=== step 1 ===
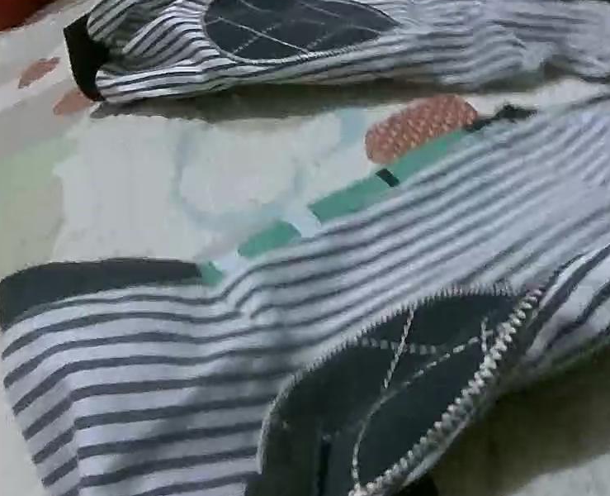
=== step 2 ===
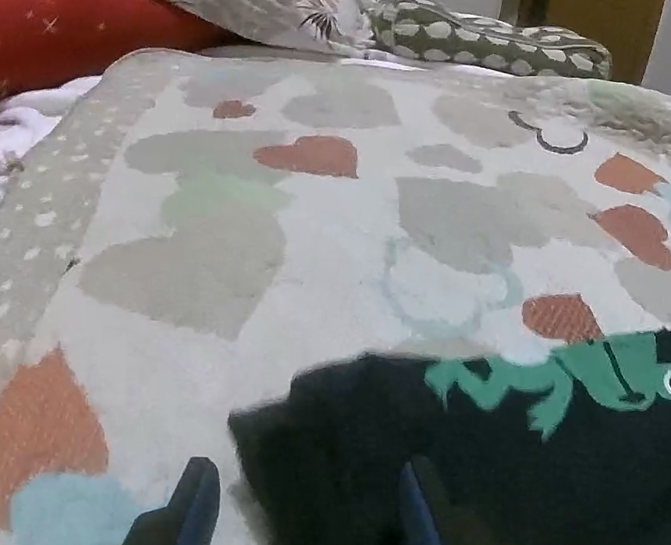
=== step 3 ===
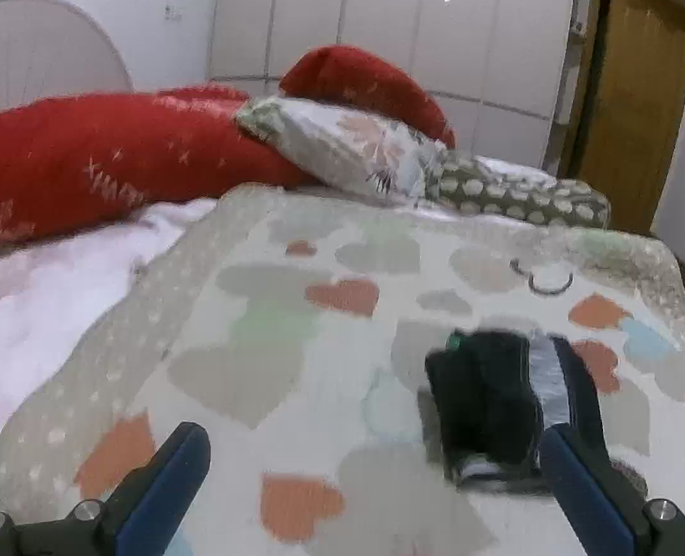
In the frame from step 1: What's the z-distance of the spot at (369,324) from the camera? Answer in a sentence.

The distance between the camera and the spot at (369,324) comes out to 5.9 in.

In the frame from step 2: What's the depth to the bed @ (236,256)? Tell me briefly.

The bed @ (236,256) appears at a camera distance of 11.6 in.

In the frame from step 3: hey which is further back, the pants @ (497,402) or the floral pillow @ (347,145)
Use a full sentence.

Of the pants @ (497,402) and the floral pillow @ (347,145), the one with the larger depth is the floral pillow.

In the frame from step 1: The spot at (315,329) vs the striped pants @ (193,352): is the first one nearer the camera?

no

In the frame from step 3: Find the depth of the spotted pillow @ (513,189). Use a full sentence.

The spotted pillow @ (513,189) appears at a camera distance of 30.3 in.

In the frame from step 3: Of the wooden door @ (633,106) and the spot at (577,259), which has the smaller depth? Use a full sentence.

The wooden door @ (633,106) and the spot at (577,259) differ in depth, and the closer of them is the spot at (577,259).

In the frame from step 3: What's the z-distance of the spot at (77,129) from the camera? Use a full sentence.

The spot at (77,129) lies at roughly 21.7 in from the camera.

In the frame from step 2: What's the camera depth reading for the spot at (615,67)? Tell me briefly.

The scene depth at the spot at (615,67) is 98.0 in.

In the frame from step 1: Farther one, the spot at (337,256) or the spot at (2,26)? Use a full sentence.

Looking at the spot at (337,256) and the spot at (2,26), the one further back is the spot at (2,26).

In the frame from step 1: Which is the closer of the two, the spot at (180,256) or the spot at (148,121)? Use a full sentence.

Looking at the spot at (180,256) and the spot at (148,121), the camera sits closer to the spot at (180,256).

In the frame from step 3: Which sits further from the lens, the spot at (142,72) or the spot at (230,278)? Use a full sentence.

Depth comparison of the spot at (230,278) and the spot at (142,72): the farther is the spot at (142,72).

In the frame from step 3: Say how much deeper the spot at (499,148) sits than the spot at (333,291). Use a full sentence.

How much farther the spot at (499,148) is than the spot at (333,291) from the camera: 61.3 in.

